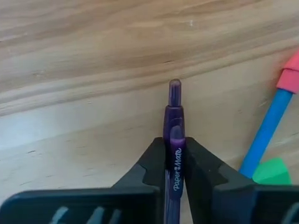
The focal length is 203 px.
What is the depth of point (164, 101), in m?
0.10
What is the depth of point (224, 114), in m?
0.11
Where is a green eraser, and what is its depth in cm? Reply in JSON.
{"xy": [274, 171], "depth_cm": 11.3}
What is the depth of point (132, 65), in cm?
10.1
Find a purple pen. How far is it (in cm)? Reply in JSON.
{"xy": [174, 133], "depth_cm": 9.5}
